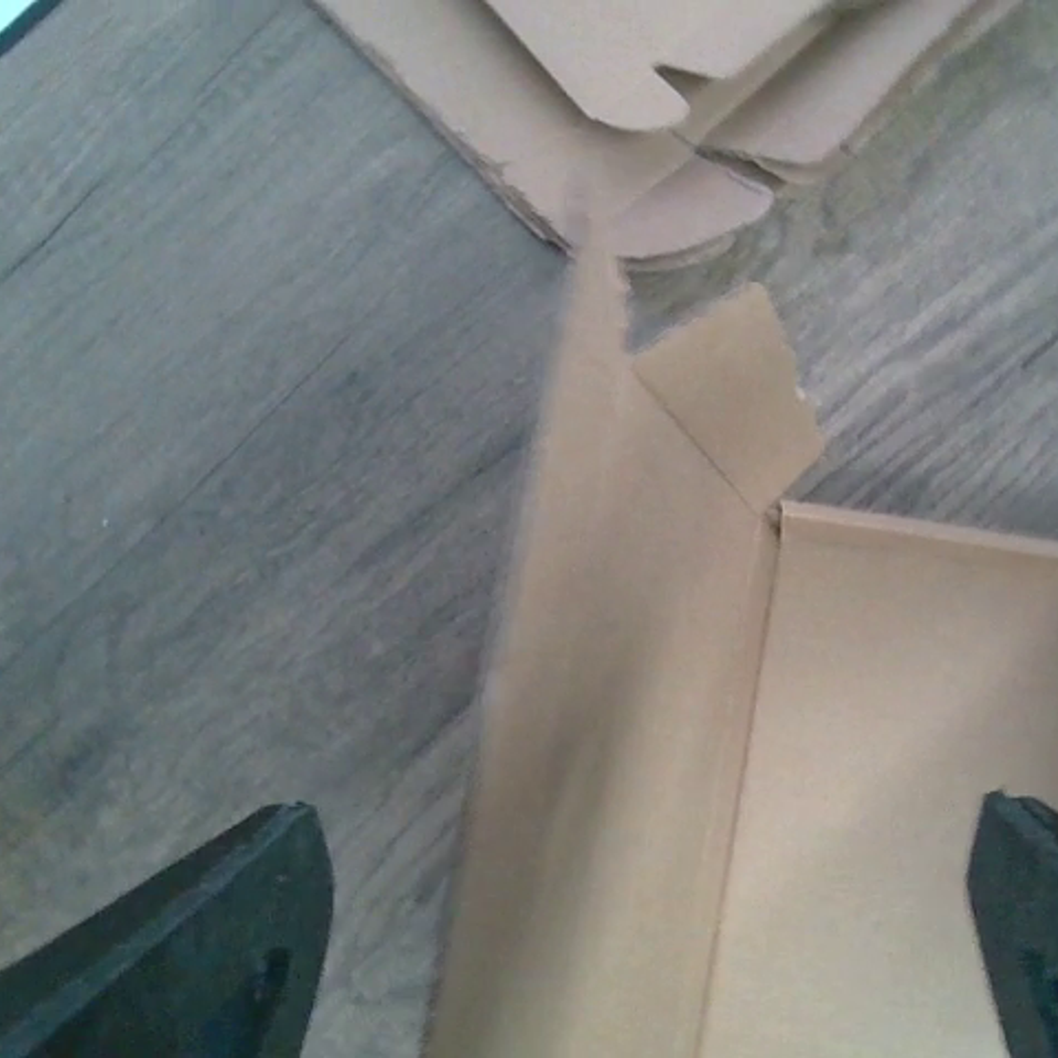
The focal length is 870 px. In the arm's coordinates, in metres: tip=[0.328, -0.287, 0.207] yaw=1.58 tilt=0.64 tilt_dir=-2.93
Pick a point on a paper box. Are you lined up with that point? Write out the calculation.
Paper box: pixel (757, 699)
Spot straight below the gripper: (741, 753)
Gap right in the image ≈ 0.005 m
Gap up in the image ≈ 0.017 m
Image right, in the arm's axes = (cos(yaw), sin(yaw)) = (cos(1.58), sin(1.58)) = (-0.009, 1.000)
Image up, in the arm's axes = (-sin(yaw), cos(yaw)) = (-1.000, -0.009)
Move = gap right × image right + gap up × image up = 0.005 × (-0.009, 1.000) + 0.017 × (-1.000, -0.009) = (-0.017, 0.005) m
New position = tip + move = (0.328, -0.287) + (-0.017, 0.005) = (0.311, -0.282) m
Distance to move = √((-0.017)² + 0.005²) = 0.018 m
Lined up (within 0.02 m)? 0.018 < 0.02, so yes
